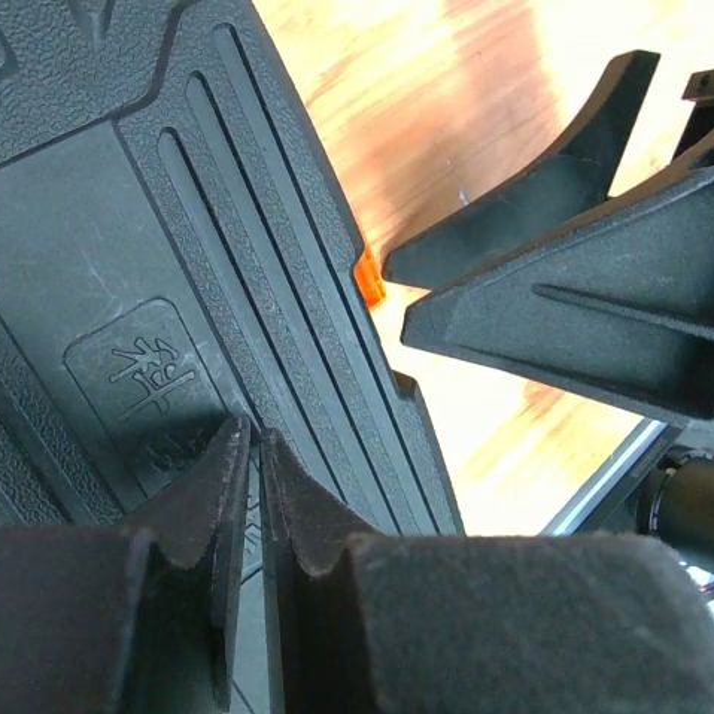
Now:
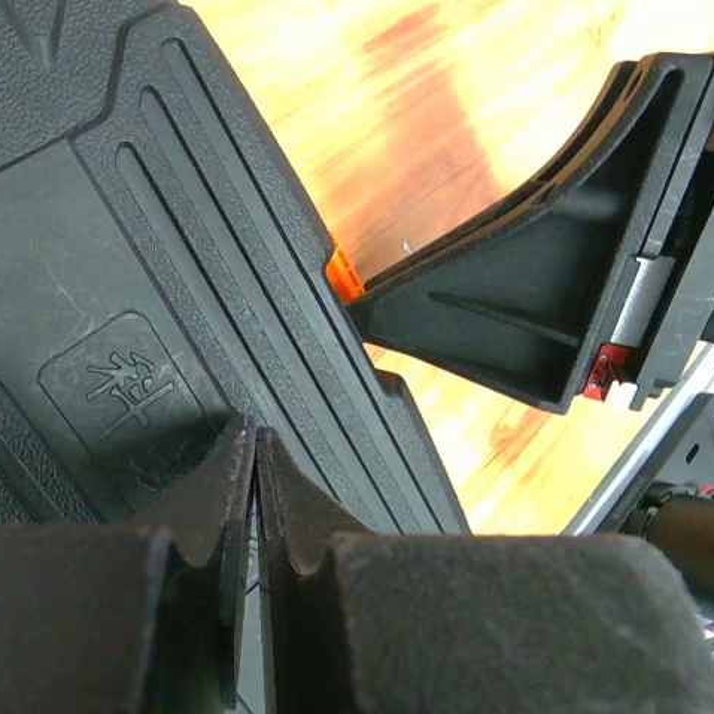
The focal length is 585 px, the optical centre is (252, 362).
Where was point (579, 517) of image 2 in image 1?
[598, 473]
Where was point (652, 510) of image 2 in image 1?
[670, 471]
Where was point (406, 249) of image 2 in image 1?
[461, 199]
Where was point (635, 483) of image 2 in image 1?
[656, 444]
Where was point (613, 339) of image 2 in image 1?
hidden
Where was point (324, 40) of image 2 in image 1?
out of view
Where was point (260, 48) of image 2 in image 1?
out of view
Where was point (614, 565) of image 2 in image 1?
on the gripper
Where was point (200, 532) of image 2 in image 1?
on the gripper
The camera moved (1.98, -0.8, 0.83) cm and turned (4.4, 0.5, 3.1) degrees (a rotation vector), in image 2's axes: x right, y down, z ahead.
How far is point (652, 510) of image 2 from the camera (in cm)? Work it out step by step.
In image 1: (670, 471)
Lens distortion: too large to triangulate
Estimated depth ≈ 32.3 cm
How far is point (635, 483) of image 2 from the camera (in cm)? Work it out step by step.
In image 1: (656, 444)
Lens distortion: small
With the camera's turn undone = (656, 444) rotated by (-4.4, -0.5, -3.1) degrees = (659, 468)
Disparity in x = 659 − 635 = 24 px
Pixels from centre = 659 − 252 = 407 px
Depth = (focal length × move right − pixels from centre × move ahead) ÷ disparity = (585 × 1.98 − 407 × 0.83) ÷ 24 = (1158.3 − 337.81) ÷ 24 = 820.49 ÷ 24 = 34.2 cm
